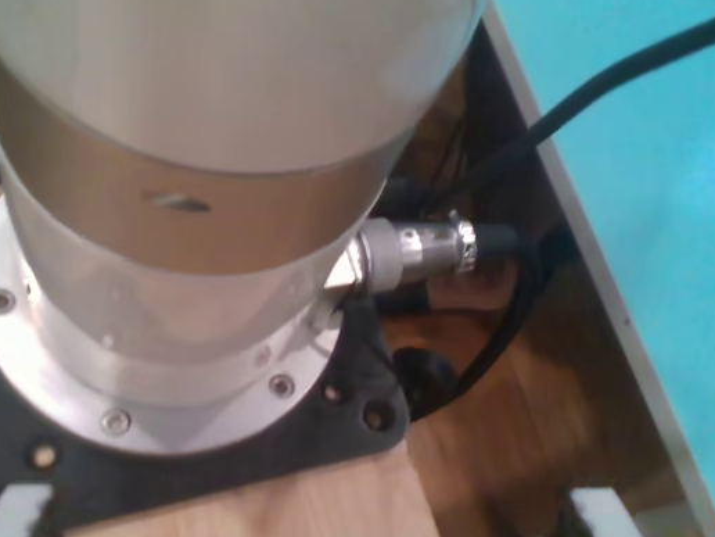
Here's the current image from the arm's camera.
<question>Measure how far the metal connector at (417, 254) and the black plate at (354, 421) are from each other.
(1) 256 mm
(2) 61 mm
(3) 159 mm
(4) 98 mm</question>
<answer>(2) 61 mm</answer>
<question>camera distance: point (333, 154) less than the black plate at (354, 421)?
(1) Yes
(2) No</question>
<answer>(1) Yes</answer>
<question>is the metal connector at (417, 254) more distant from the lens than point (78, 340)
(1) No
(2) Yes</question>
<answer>(2) Yes</answer>
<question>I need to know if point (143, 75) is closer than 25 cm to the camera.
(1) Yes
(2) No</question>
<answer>(1) Yes</answer>
